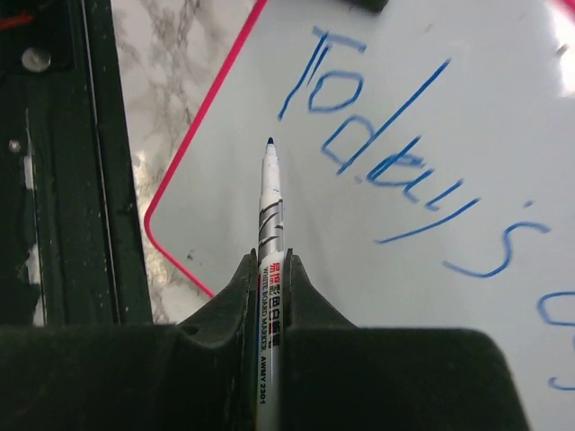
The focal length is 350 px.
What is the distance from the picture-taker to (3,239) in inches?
13.43

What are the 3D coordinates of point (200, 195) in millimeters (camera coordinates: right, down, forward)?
(-70, -17, 276)

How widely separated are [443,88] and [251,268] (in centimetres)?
14.1

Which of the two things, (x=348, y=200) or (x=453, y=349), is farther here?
(x=348, y=200)

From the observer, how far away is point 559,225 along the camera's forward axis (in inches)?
7.52

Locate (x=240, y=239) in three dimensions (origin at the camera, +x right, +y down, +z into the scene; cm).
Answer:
(-3.9, 1.7, 27.9)

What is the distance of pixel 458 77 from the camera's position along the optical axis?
18.1 cm

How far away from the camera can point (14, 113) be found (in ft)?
1.22

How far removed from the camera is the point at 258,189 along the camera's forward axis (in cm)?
25.5

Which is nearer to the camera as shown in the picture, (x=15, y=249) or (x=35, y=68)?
(x=15, y=249)

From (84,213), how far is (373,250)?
294mm

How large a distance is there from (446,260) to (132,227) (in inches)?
11.98

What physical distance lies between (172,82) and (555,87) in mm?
363

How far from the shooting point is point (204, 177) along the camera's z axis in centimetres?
26.7

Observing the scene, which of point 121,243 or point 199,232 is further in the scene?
point 121,243

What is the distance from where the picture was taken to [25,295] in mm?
332

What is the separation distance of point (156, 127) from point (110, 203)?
0.313 feet

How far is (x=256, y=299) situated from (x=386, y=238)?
14.3cm

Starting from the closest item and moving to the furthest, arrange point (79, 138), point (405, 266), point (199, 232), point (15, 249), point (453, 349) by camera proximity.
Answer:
1. point (453, 349)
2. point (405, 266)
3. point (199, 232)
4. point (15, 249)
5. point (79, 138)

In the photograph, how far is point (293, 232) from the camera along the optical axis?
0.26m

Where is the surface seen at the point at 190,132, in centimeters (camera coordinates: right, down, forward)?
(-7.2, -6.2, 25.5)

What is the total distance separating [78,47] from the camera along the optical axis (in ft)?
1.30

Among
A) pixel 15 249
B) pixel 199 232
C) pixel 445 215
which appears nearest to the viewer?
pixel 445 215
